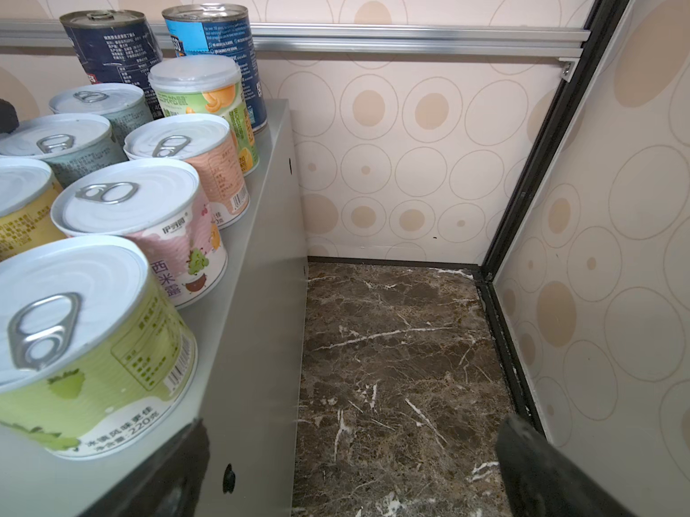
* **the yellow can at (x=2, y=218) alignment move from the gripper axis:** 182 mm to the left, 39 mm up
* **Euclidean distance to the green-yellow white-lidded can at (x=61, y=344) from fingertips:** 107 mm
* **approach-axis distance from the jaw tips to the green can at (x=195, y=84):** 218 mm
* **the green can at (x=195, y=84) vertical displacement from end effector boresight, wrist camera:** 103 mm up
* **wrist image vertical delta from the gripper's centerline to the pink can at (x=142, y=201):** 43 mm up
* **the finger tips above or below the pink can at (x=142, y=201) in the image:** below
